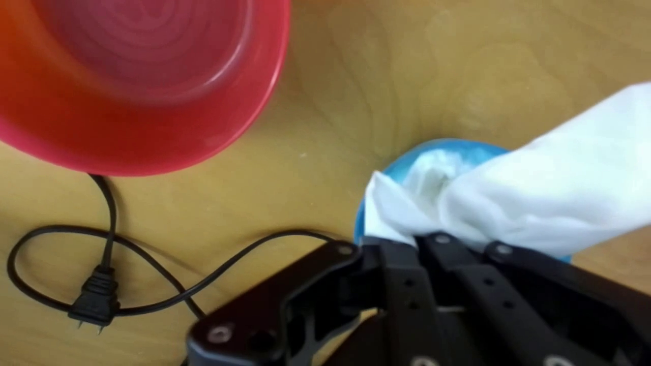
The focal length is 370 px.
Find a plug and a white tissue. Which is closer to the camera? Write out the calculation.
Plug: pixel (95, 306), depth ≈ 22.2 cm
White tissue: pixel (557, 196), depth ≈ 13.0 cm
Compare the depths: 13.0 < 22.2
Answer: white tissue
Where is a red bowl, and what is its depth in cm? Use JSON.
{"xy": [141, 77], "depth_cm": 16.4}
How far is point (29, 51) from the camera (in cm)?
14.6
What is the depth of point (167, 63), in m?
0.162
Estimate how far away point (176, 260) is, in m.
0.233
